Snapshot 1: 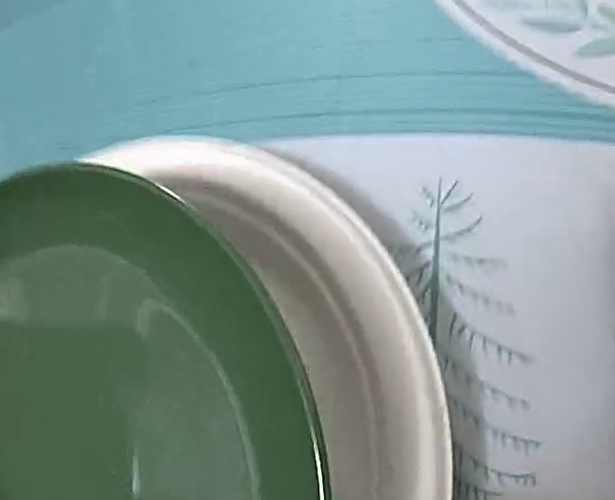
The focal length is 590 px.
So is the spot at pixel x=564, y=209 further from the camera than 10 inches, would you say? no
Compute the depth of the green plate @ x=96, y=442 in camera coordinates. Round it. 6 inches
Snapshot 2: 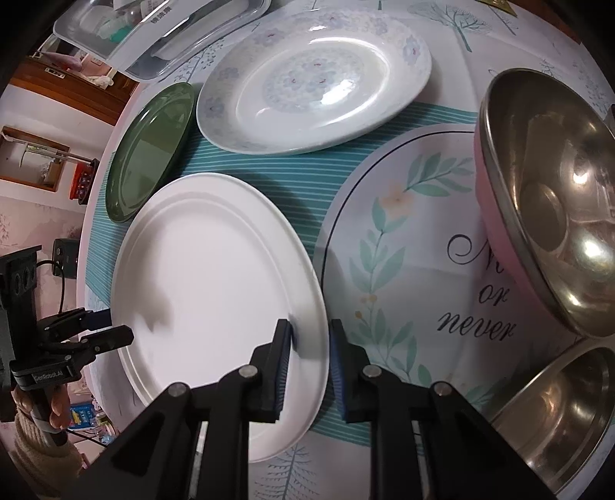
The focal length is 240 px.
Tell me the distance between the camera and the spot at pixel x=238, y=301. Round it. 6 inches
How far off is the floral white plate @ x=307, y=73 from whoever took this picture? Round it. 6 inches
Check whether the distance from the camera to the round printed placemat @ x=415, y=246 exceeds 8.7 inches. no
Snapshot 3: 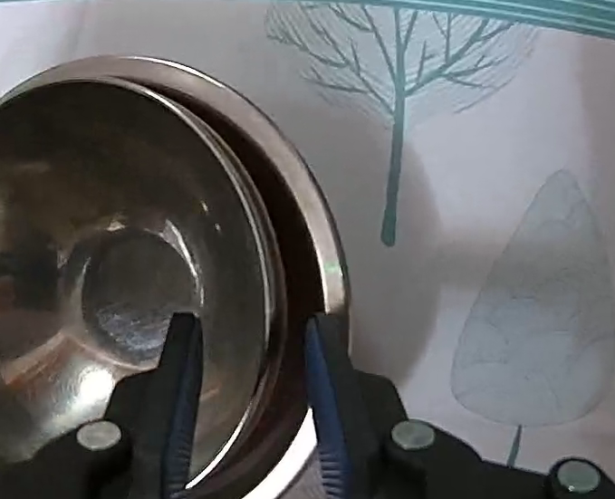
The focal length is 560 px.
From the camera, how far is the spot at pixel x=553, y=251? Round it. 7 inches
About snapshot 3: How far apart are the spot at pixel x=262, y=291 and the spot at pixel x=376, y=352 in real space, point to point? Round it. 3 inches
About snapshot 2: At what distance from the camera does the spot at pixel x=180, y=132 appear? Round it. 7 inches
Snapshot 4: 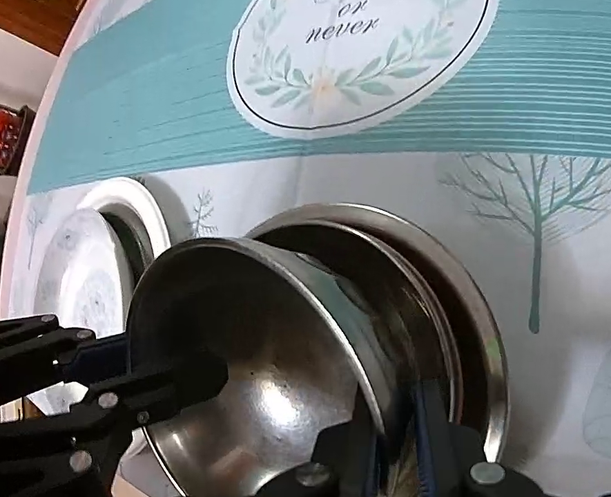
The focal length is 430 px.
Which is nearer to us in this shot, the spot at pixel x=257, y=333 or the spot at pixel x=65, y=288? the spot at pixel x=257, y=333
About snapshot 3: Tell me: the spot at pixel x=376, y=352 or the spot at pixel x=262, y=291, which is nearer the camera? the spot at pixel x=262, y=291
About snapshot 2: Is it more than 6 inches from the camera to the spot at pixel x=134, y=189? yes
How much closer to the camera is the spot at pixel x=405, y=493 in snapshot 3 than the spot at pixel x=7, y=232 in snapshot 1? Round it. 3 inches
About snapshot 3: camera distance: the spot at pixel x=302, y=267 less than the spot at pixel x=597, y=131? yes
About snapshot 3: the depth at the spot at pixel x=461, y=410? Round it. 7 inches
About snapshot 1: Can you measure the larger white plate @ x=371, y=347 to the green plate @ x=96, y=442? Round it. 3 inches
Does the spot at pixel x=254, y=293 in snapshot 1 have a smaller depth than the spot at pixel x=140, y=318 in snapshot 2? yes
